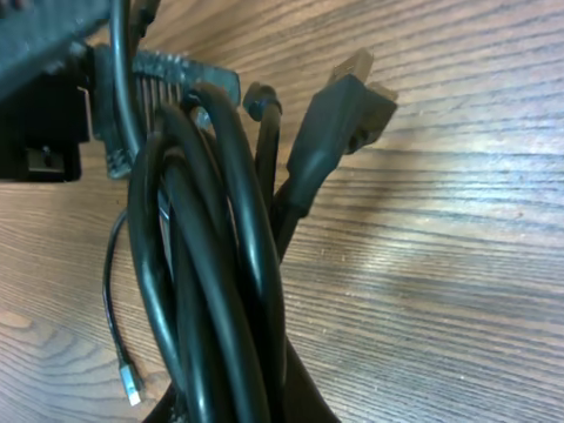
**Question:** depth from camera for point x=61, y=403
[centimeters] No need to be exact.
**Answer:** Close to 32 centimeters.

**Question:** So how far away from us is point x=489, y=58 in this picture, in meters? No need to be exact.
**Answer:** Depth: 0.19 meters.

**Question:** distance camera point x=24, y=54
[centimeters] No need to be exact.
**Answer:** About 8 centimeters from the camera.

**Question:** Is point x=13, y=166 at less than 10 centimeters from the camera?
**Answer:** no

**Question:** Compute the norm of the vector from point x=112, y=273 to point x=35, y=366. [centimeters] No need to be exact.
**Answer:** They're about 14 centimeters apart.

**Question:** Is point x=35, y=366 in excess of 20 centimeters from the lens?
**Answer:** yes

